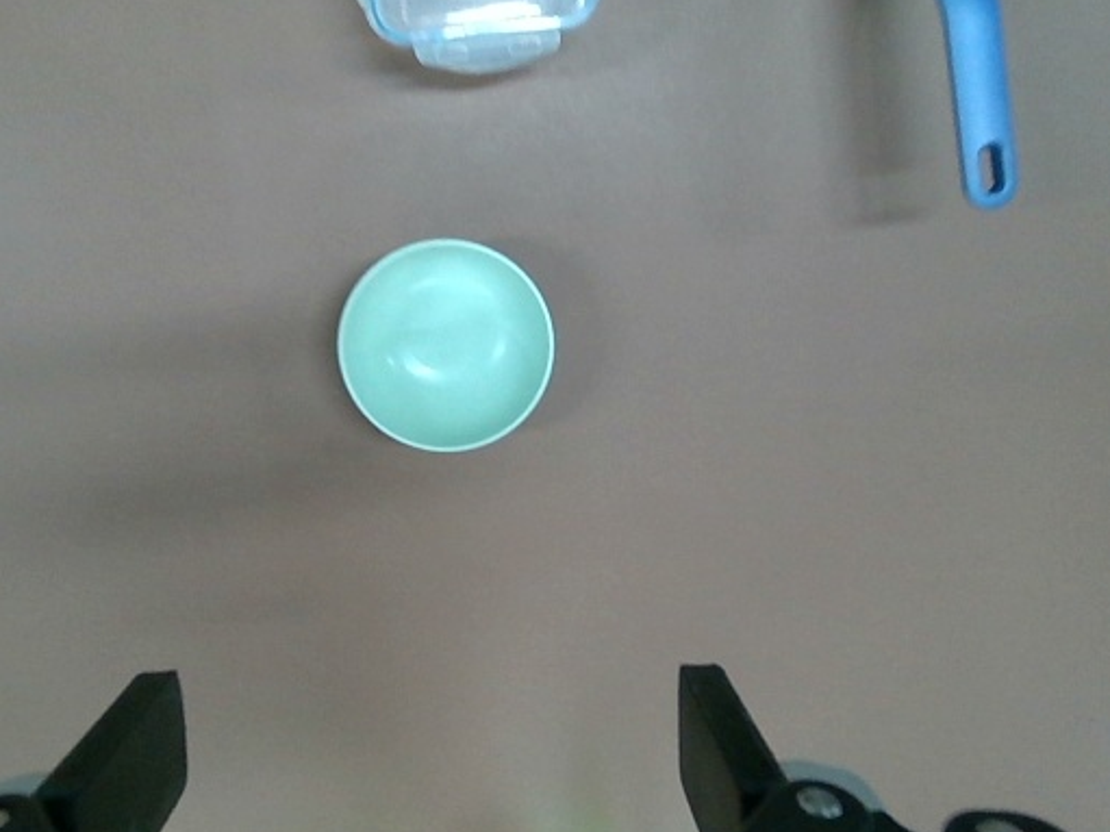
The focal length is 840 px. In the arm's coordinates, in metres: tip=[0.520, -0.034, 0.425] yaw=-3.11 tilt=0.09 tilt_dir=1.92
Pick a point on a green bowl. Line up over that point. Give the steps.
Green bowl: pixel (446, 331)
Going straight down, the gripper lands at: (448, 346)
Error right in the picture: about -0.002 m
Error up in the picture: about 0.010 m
Picture right, in the arm's axes = (cos(yaw), sin(yaw)) = (cos(-3.11), sin(-3.11)) = (-1.000, -0.032)
Picture up, in the arm's axes = (-sin(yaw), cos(yaw)) = (0.032, -1.000)
Move = error right * picture right + error up * picture up = -0.002 * (-1.000, -0.032) + 0.010 * (0.032, -1.000) = (0.002, -0.010) m
Target = tip + move = (0.520, -0.034) + (0.002, -0.010) = (0.522, -0.044) m
Length of the move = sqrt(0.002^2 + (-0.010)^2) = 0.010 m
Lined up to begin with (within 0.02 m)? 0.010 < 0.02, so yes
